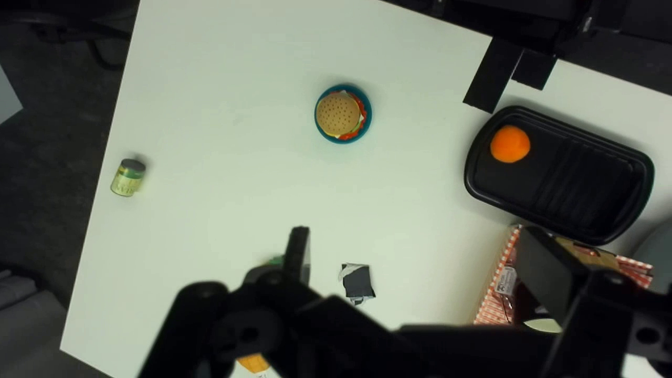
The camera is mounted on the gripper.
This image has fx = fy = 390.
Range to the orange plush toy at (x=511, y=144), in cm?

57.2 centimetres

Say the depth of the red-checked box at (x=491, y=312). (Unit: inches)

25.3 inches

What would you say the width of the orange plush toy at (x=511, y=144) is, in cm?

5.6 centimetres

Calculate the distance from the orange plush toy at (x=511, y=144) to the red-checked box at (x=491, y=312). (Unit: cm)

28.1 centimetres

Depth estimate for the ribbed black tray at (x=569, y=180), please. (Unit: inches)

23.7 inches

